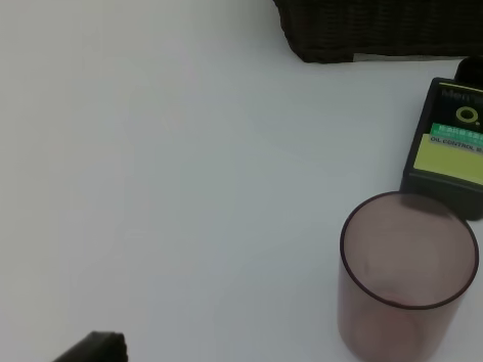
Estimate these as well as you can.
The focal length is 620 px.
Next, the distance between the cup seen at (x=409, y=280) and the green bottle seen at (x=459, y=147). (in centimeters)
10.9cm
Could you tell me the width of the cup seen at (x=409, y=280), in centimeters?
6.3cm
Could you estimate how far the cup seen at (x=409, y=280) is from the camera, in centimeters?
38.1cm
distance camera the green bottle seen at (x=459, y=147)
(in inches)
17.0in
